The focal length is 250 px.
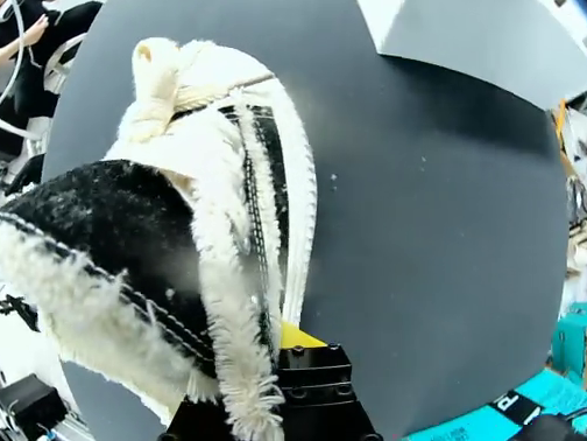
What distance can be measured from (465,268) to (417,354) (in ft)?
0.268

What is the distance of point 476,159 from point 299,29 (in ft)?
0.646

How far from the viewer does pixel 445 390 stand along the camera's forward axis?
0.163 metres

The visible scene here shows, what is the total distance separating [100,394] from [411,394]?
332mm

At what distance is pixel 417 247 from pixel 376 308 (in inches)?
2.16

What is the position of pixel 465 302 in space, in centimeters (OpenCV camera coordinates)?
(15.2, 6.8, 16.8)

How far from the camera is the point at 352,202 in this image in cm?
17.1

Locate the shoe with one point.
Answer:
(178, 238)

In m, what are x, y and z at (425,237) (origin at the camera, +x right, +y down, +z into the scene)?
(0.102, 0.012, 0.170)

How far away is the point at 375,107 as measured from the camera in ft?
0.572

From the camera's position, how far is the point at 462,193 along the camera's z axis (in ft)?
0.564

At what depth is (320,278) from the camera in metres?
0.169

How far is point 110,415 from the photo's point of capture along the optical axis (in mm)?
159

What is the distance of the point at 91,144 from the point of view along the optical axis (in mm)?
172

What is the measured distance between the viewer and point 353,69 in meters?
0.175
